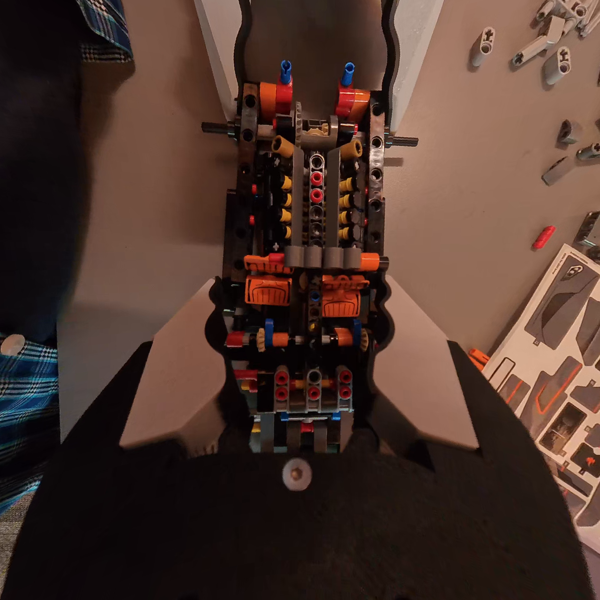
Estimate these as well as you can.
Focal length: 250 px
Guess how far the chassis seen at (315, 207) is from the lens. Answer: 12.4 cm
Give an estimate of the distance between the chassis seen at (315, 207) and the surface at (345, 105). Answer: 6.0 cm
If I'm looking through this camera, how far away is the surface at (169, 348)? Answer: 8.3 cm
